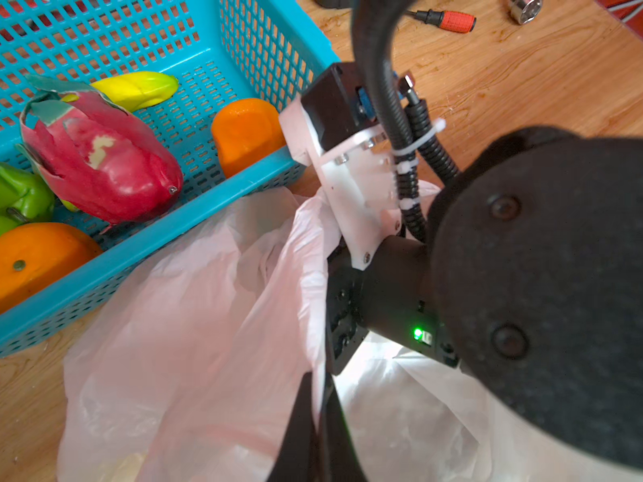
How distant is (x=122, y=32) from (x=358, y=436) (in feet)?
1.370

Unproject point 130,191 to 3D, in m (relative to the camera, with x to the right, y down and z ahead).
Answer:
(-0.139, -0.034, 0.192)

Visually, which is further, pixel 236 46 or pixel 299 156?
pixel 236 46

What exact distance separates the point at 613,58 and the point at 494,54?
0.166 m

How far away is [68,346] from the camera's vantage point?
0.227 meters

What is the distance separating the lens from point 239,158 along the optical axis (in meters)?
0.226

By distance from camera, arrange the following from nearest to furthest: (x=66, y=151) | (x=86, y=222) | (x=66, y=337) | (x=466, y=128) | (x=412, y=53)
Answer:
(x=66, y=151) < (x=66, y=337) < (x=86, y=222) < (x=466, y=128) < (x=412, y=53)

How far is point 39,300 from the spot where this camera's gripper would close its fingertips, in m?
0.150

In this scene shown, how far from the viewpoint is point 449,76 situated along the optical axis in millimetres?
336

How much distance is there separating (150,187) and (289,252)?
13.5 cm

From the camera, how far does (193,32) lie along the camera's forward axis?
0.970ft

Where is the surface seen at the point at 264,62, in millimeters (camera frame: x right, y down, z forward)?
(-55, -161, 254)

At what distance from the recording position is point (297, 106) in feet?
0.435

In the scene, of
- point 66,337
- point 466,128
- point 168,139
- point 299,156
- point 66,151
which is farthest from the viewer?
point 466,128

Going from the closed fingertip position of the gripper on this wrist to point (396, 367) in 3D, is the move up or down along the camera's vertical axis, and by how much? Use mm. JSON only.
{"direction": "down", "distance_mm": 53}

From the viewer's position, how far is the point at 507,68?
346mm

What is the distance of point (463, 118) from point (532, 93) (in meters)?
0.104

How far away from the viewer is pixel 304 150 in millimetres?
138

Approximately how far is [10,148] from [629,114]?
707 millimetres

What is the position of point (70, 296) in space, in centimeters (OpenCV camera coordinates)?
(-13.2, 2.7, 13.9)

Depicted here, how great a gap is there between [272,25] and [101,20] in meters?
0.173

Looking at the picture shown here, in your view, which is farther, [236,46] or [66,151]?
[236,46]

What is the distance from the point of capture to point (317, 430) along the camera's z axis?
70 millimetres

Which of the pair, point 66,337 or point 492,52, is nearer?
point 66,337

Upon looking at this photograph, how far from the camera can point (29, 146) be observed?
0.630 ft

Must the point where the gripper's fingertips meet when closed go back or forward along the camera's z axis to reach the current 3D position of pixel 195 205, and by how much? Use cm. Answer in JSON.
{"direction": "forward", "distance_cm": 6.1}

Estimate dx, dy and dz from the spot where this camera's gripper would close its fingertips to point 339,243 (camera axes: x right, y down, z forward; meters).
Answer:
(0.013, -0.047, 0.052)
